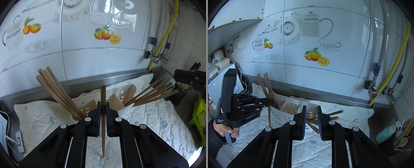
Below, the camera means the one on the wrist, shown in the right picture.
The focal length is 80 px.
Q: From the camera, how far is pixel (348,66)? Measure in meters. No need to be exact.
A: Roughly 0.27 meters
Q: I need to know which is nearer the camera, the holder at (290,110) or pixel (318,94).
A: The holder at (290,110)
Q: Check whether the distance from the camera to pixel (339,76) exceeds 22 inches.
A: No
